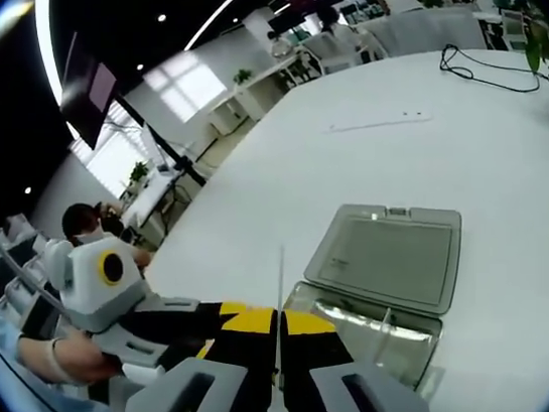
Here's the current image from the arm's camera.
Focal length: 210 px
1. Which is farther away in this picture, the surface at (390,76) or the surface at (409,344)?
surface at (390,76)
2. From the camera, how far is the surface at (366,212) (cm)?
25.1
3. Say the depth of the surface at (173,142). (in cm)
416.8
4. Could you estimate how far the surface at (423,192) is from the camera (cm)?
24.3
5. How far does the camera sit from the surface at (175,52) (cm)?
377.7
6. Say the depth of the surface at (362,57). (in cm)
147.5
